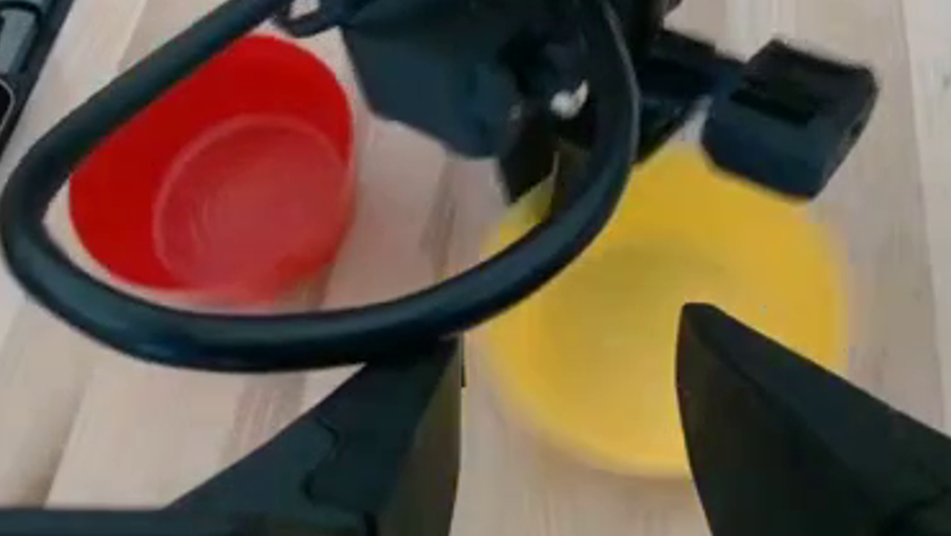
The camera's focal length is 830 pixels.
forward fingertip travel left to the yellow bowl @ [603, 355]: 17 centimetres
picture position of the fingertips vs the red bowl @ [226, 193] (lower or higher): lower
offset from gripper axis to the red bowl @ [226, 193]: left 13 centimetres; down 7 centimetres
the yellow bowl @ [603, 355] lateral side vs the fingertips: right
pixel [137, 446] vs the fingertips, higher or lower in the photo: lower
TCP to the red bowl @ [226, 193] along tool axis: 25 centimetres
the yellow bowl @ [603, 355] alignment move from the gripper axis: right 3 centimetres; down 11 centimetres
